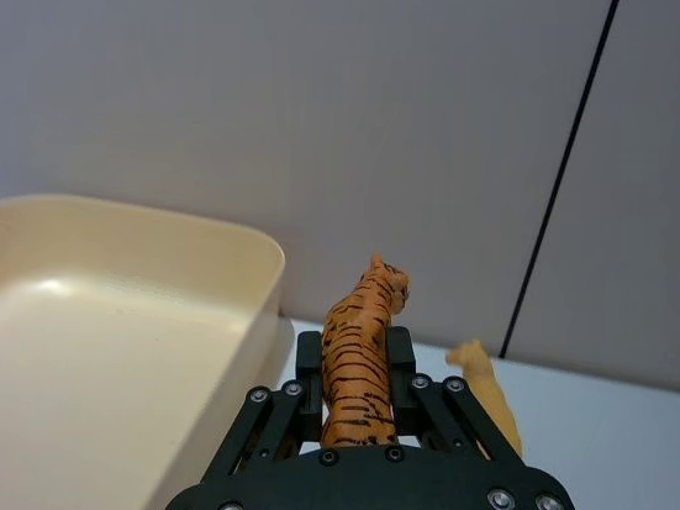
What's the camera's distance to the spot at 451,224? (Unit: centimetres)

38.1 cm

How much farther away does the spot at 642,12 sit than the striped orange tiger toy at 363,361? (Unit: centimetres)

13.5 cm

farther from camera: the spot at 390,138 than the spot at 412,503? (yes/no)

Yes

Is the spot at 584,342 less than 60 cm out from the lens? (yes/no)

Yes

